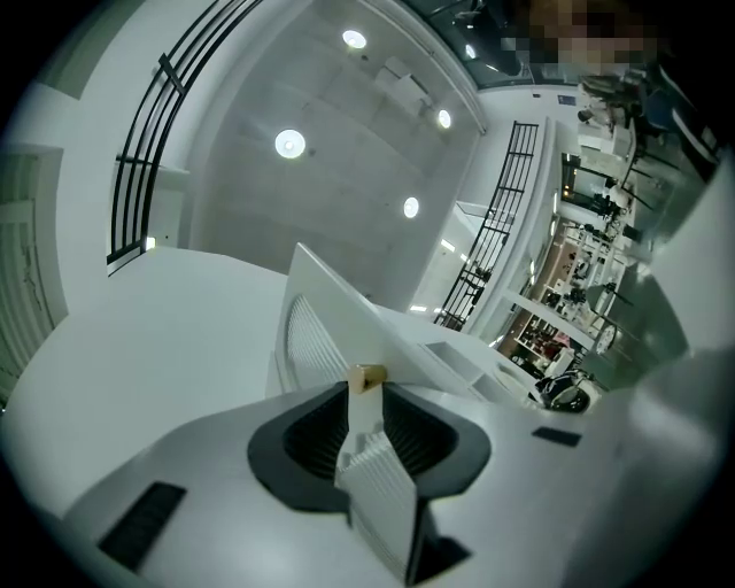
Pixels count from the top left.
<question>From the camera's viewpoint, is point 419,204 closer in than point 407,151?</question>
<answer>no</answer>
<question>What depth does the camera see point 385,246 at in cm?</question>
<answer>around 435 cm</answer>
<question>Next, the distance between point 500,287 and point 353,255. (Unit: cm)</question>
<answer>around 365 cm</answer>
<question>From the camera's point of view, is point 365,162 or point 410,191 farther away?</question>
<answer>point 410,191</answer>
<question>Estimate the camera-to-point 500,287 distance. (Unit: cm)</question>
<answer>around 358 cm</answer>
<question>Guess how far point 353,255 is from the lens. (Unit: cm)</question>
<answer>around 403 cm</answer>
